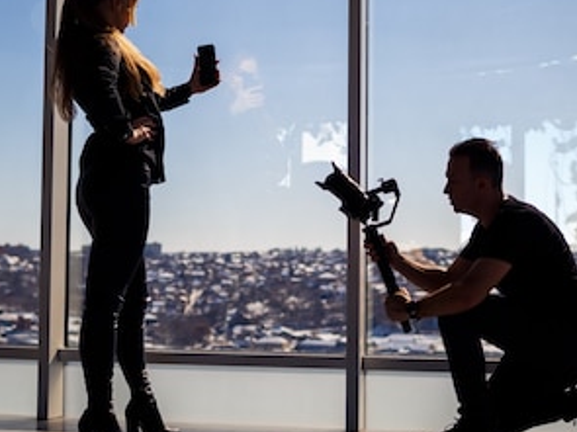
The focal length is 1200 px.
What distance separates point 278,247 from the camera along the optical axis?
430cm

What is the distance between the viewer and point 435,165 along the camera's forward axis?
4.15 meters

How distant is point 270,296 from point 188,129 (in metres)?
0.68

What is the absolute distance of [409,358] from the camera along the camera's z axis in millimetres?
4147

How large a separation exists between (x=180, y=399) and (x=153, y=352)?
205 mm

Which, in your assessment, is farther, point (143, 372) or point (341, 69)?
point (341, 69)

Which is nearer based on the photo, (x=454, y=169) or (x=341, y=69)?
(x=454, y=169)

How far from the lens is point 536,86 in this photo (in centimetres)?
409

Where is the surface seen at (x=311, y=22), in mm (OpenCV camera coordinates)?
(84, -694, 4301)

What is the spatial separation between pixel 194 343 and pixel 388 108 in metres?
1.11

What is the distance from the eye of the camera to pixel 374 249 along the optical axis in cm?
352

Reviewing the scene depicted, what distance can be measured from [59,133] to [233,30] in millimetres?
747

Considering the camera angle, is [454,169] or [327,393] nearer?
[454,169]

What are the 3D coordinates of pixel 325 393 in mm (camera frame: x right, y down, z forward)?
(130, 622, 4201)

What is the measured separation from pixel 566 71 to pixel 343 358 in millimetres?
1249

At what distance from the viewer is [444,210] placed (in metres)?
4.14

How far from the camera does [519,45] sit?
4.12 meters

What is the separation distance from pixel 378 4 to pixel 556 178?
87cm

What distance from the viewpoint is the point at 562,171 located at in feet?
13.3

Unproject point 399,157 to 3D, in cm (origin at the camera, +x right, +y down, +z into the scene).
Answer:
(39, -20, 418)

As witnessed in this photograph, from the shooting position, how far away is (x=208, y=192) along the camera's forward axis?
436 cm
